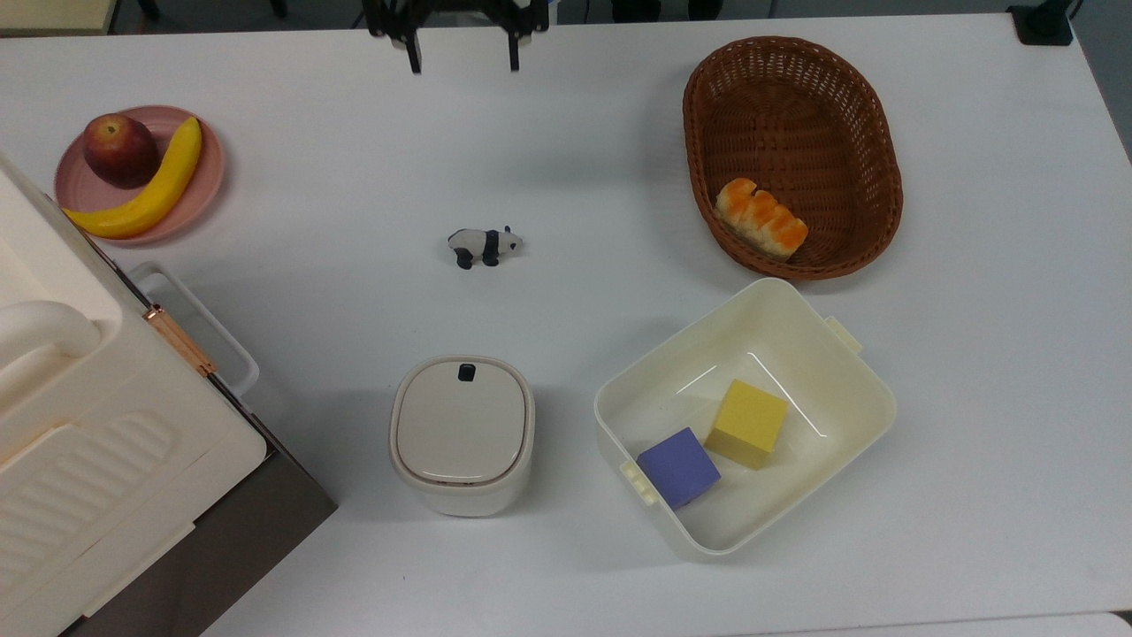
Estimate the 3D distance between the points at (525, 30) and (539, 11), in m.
0.026
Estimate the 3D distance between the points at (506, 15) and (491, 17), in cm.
1.3
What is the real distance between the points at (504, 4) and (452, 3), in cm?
4.1
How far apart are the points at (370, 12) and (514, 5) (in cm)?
11.4
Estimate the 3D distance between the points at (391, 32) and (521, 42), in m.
0.105
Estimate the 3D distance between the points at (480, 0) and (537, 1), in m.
0.044
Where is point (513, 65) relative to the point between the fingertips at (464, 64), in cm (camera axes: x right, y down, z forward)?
4.3, 0.4, -1.1
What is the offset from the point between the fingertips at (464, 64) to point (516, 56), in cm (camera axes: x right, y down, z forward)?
4.5, -0.2, -1.4
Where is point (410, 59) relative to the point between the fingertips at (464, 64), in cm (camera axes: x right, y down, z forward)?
-4.2, 0.3, -2.2
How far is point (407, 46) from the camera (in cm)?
64.5
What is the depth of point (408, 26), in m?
0.625
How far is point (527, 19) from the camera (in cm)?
63.2
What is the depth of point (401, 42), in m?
0.645
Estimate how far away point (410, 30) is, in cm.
62.9
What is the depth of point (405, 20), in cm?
61.5
